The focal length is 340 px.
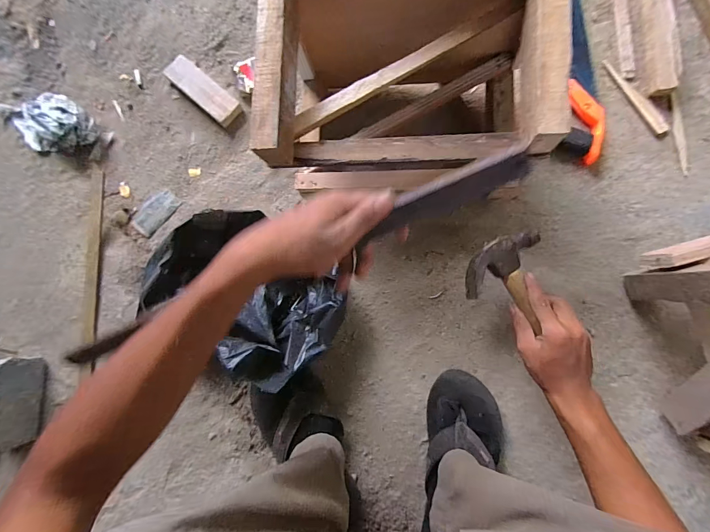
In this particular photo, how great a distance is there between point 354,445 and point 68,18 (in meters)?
0.962

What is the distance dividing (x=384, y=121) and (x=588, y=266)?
0.392m

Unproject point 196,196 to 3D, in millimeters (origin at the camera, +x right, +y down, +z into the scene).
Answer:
(-285, -125, 602)

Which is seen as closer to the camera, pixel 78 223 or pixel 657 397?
pixel 657 397

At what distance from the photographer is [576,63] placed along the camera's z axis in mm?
545

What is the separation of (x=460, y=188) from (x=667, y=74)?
1.152 ft

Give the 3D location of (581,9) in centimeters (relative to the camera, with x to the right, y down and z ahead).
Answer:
(36.8, -41.5, 54.4)

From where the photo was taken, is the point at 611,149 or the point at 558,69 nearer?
the point at 558,69

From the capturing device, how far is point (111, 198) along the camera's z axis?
1.957ft

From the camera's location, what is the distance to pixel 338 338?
555mm

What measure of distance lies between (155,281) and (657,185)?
30.68 inches

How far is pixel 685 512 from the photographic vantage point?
0.492 m

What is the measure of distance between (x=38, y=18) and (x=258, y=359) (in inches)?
32.14

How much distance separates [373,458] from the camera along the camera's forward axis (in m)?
0.535

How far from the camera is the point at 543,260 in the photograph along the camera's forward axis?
0.533m

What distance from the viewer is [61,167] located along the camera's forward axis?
59.3cm

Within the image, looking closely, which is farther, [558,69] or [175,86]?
[175,86]

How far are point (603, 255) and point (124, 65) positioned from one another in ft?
2.993

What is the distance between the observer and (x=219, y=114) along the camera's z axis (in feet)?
1.928

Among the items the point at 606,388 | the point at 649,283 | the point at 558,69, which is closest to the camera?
the point at 558,69

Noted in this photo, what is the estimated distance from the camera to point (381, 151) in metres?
0.395

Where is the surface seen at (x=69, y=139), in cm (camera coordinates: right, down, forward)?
(-50.3, -22.3, 59.1)

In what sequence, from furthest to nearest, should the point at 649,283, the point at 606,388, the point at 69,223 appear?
the point at 69,223 → the point at 606,388 → the point at 649,283
